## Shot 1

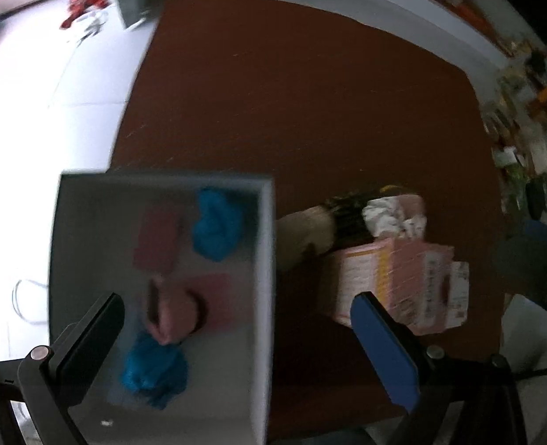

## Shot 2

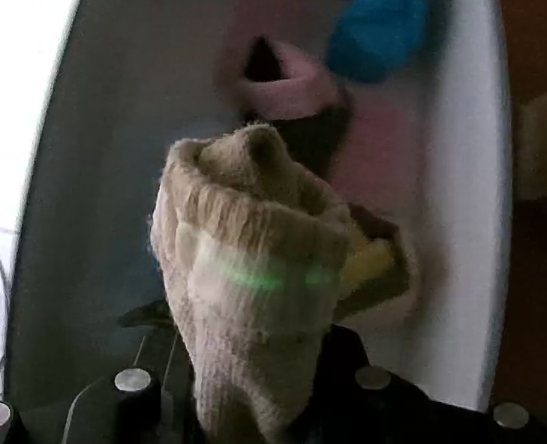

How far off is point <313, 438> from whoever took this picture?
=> 3.1 inches
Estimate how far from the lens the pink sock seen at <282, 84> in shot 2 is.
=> 8.8 inches
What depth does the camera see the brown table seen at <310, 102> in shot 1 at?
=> 14.5 inches
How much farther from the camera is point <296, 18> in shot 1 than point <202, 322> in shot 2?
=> 13.1 inches
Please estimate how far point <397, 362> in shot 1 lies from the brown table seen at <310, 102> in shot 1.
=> 14.5 inches
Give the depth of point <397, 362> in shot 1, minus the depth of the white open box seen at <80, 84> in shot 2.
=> -4.9 inches
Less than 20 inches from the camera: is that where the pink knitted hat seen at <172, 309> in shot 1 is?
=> yes
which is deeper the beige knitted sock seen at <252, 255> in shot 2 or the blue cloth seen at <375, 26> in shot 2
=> the blue cloth
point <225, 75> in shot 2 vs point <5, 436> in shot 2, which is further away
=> point <225, 75> in shot 2
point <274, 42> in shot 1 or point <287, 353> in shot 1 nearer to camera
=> point <287, 353> in shot 1
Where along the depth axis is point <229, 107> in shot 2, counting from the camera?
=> 10.3 inches
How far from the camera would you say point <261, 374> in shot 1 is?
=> 8.7 inches
